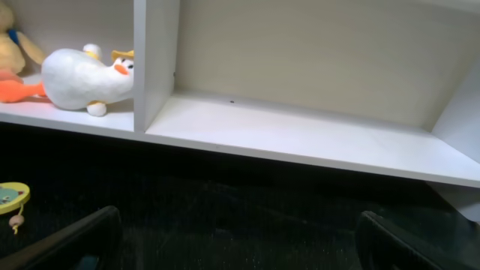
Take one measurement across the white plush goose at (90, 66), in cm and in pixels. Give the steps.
True size ≈ 9.1 cm
Edges: (81, 108), (95, 44)
Size in pixels = √((95 − 81)² + (108 − 44)²) = 66 px
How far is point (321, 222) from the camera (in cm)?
34.4
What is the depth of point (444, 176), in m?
0.352
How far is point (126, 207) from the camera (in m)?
0.310
